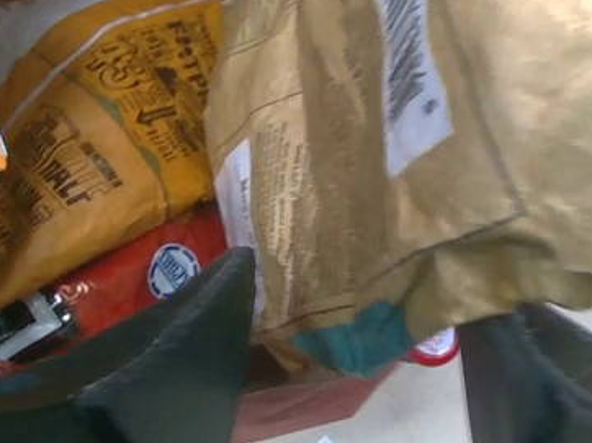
The side-to-side move that centers the gripper on the tan packet at (x=512, y=80) is 25 mm right.
Measured from the camera, the tan packet at (x=512, y=80) is 86 mm away.
